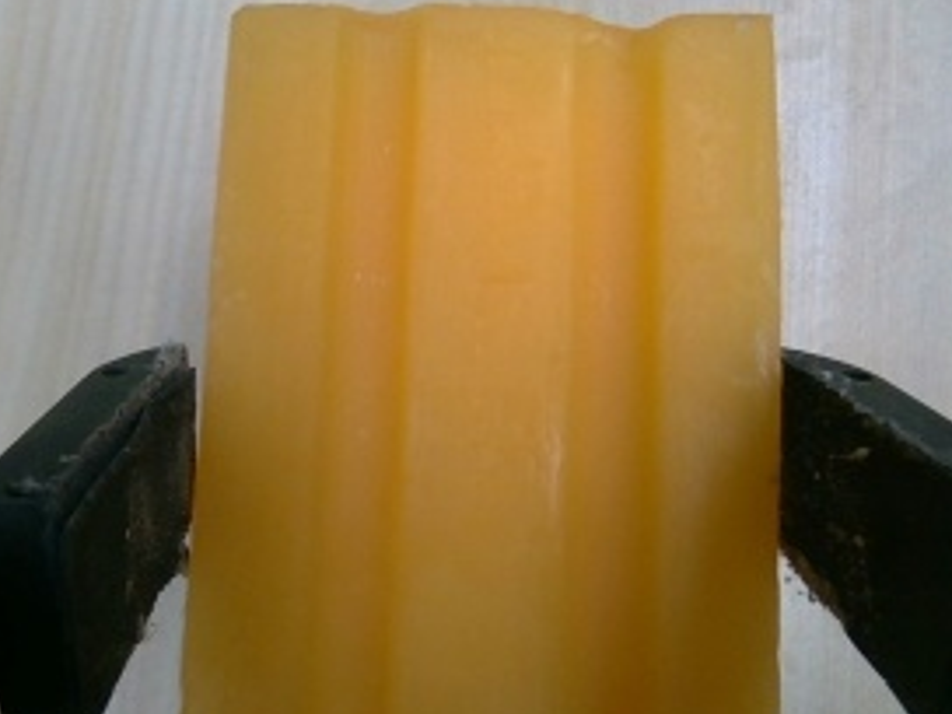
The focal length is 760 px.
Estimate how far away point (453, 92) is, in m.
0.095
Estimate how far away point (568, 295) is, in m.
0.092
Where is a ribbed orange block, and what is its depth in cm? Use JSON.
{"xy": [488, 379], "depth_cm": 9.1}
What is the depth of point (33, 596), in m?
0.064
